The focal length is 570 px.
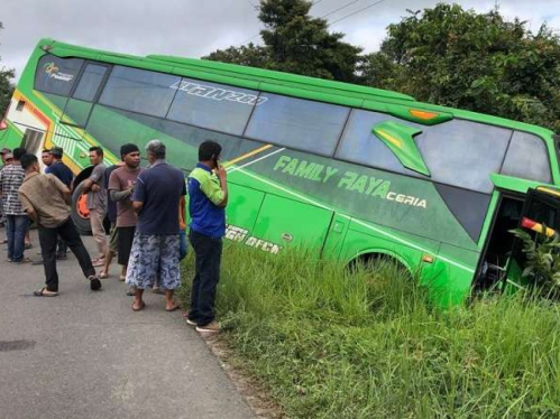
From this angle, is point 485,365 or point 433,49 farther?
point 433,49

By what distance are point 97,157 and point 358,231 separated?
4.05m

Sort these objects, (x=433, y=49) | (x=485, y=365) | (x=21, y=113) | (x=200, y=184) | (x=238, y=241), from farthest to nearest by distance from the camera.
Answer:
1. (x=433, y=49)
2. (x=21, y=113)
3. (x=238, y=241)
4. (x=200, y=184)
5. (x=485, y=365)

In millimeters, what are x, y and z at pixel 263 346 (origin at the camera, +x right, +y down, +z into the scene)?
(-137, 1128, 4711)

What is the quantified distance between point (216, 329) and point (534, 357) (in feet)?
9.11

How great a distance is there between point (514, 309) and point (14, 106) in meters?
10.2

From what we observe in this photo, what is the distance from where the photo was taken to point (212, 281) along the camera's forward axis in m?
5.36

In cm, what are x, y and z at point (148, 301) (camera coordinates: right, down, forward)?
(-147, 104, 646)

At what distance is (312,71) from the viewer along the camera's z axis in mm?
31421

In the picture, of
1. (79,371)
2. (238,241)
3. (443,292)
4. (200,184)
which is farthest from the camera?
(238,241)

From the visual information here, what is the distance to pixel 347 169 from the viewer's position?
7599mm

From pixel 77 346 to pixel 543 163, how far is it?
5.25 m

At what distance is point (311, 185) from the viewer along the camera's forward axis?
7743mm

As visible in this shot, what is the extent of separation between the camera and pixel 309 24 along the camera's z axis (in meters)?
31.7

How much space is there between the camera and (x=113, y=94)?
1036cm

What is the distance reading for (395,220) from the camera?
701 cm

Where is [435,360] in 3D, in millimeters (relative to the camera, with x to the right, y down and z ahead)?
(1034, 999, 3775)

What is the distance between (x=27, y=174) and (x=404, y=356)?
5.23 m

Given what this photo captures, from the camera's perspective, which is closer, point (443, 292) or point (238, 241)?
point (443, 292)

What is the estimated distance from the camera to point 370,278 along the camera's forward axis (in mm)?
5915

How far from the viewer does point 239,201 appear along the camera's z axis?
834 centimetres

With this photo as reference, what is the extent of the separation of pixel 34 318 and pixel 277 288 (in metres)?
2.44

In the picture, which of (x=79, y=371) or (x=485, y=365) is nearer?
(x=485, y=365)
